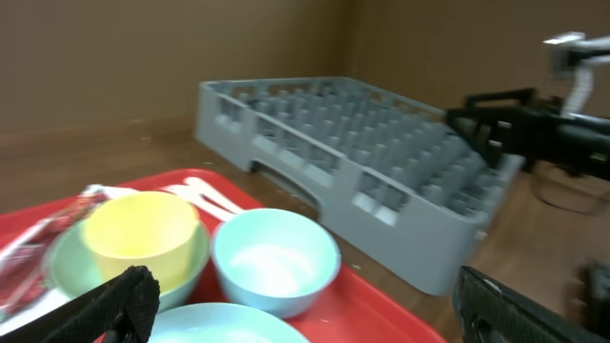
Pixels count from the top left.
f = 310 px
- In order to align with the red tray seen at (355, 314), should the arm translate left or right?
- right
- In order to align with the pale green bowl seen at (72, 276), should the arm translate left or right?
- left
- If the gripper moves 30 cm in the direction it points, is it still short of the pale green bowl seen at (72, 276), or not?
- No
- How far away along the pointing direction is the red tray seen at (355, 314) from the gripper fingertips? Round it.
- About 14 cm, forward only.
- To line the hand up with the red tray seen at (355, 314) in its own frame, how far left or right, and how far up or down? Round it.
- The gripper should go 5 cm right and 18 cm down.
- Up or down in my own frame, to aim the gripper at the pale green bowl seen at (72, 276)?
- Move the gripper down.
